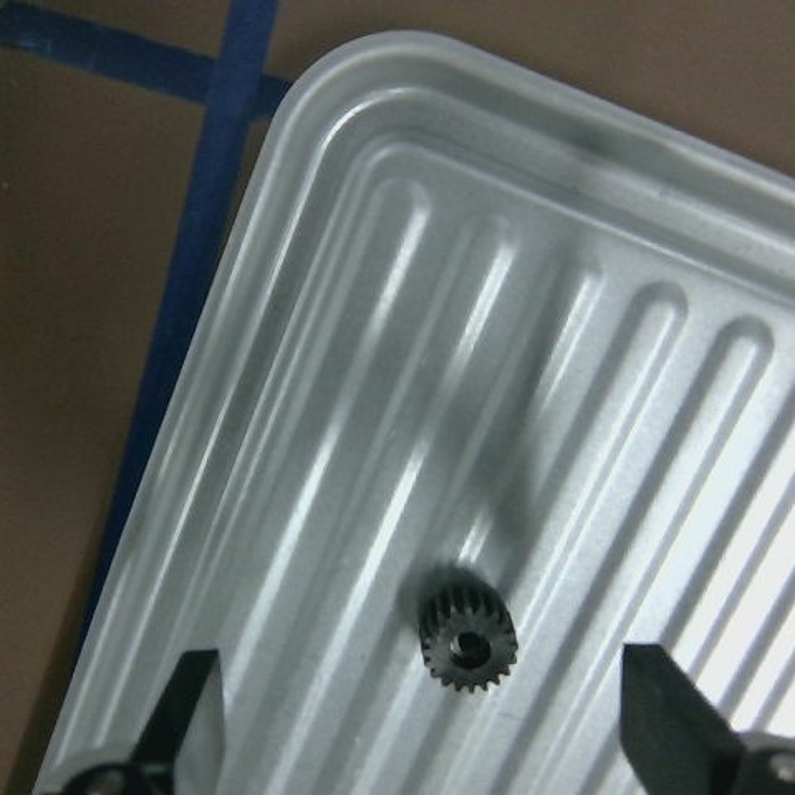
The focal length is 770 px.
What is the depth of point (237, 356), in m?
0.17
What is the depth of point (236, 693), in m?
0.18
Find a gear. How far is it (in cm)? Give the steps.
Pixel: (469, 646)
Endpoints: (459, 583), (476, 686)
Apparent size = sqrt((476 - 459)^2 + (686 - 583)^2) = 104 px
True size: about 2.2 cm
Distance = focal length * true size / apparent size = 770 * 2.2 / 104 = 16.3 cm
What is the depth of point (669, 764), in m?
0.12
